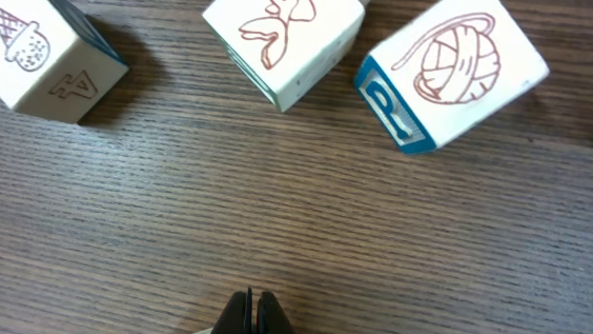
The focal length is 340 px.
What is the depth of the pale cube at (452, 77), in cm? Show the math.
True size ≈ 2.8 cm
Opposite edges: (413, 21), (482, 119)
Apparent size = √((482 − 413)² + (119 − 21)²) = 120 px
Depth = focal length × true size / apparent size = 340 × 2.8 / 120 = 7.9 cm
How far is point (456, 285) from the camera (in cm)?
10.9
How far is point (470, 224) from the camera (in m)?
0.108
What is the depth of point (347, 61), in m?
0.111
